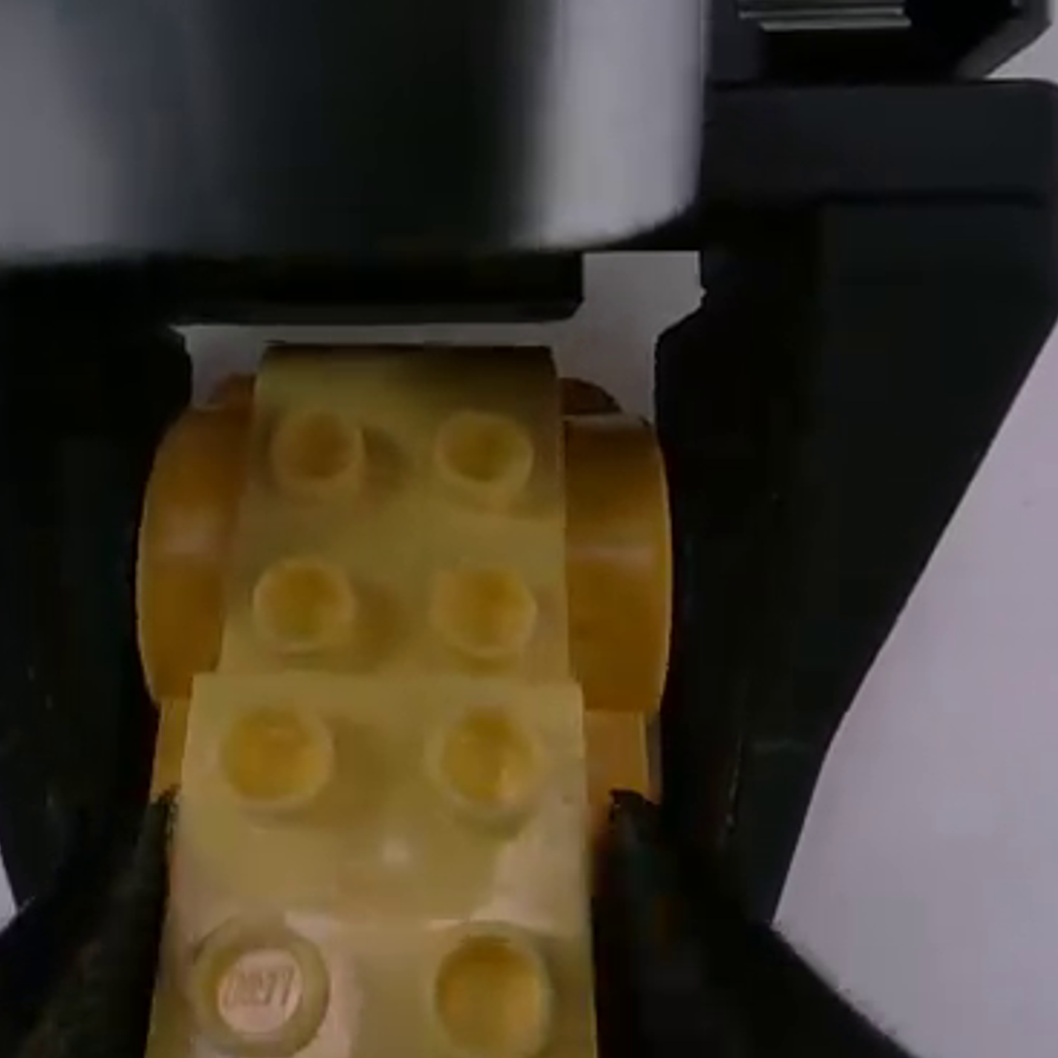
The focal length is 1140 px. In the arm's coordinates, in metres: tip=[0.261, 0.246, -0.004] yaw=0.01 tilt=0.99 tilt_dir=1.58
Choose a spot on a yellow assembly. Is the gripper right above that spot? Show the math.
Yellow assembly: at (393, 612)
Going straight down, the gripper lands at: (389, 863)
Gap right in the picture: about 0.001 m
Gap up in the picture: about 0.020 m
Picture right, in the arm's axes = (cos(yaw), sin(yaw)) = (cos(0.01), sin(0.01)) = (1.000, 0.010)
Picture up, in the arm's axes = (-sin(yaw), cos(yaw)) = (-0.010, 1.000)
Move = gap right * picture right + gap up * picture up = 0.001 * (1.000, 0.010) + 0.020 * (-0.010, 1.000) = (0.001, 0.020) m
New position = tip + move = (0.261, 0.246) + (0.001, 0.020) = (0.262, 0.266) m
Length of the move = sqrt(0.001^2 + 0.020^2) = 0.02002 m
Lined up (within 0.02 m)? 0.02002 >= 0.02, so no
